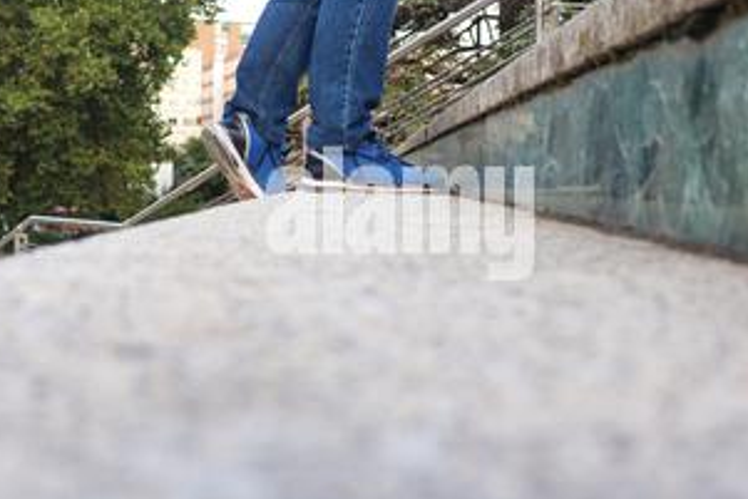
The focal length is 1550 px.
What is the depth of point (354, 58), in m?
2.960
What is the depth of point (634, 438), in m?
1.613
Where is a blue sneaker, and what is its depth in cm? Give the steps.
Pixel: (369, 170)
Edge pixels: (306, 165), (443, 177)
Span in pixels = √((443 − 306)² + (177 − 165)²) = 138 px
True span ≈ 27.0 cm
Depth = focal length × true span ÷ span in pixels = 1550 × 27.0 ÷ 138 = 303.3 cm
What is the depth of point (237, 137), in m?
3.185
